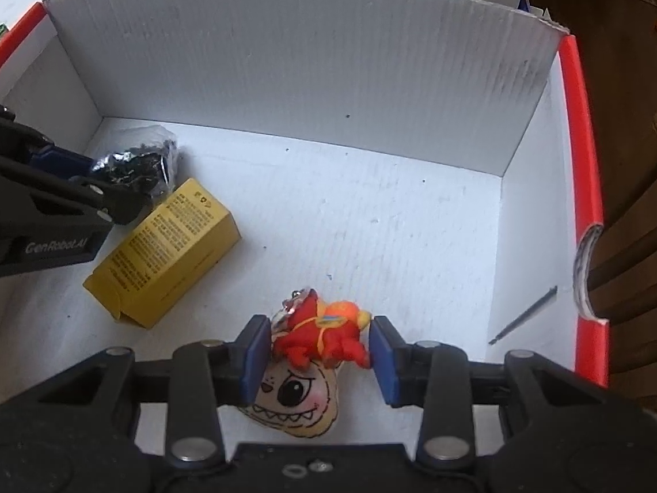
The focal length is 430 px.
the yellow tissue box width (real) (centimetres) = 3.9
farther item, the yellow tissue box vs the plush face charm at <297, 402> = yellow tissue box
